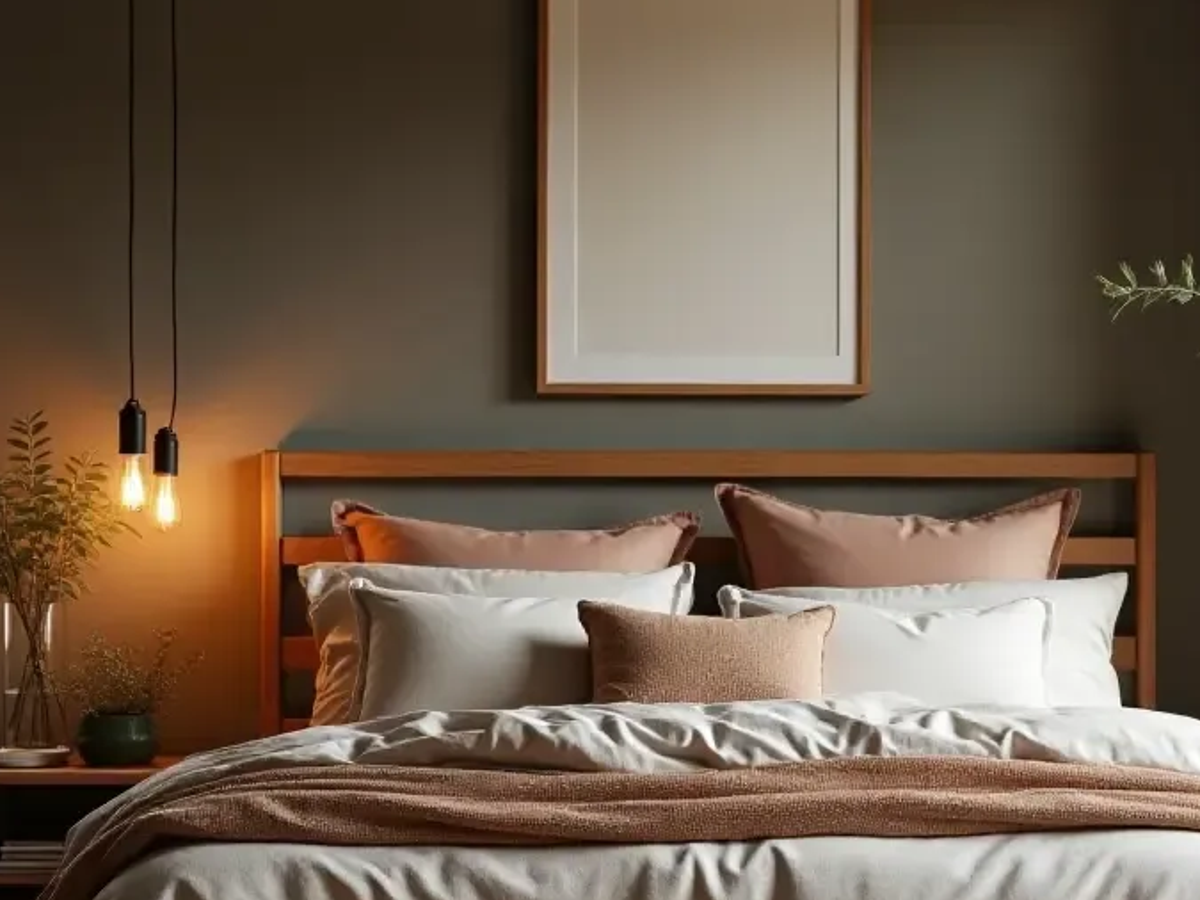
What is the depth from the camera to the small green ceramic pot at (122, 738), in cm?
447.3
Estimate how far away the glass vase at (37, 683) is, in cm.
457.8
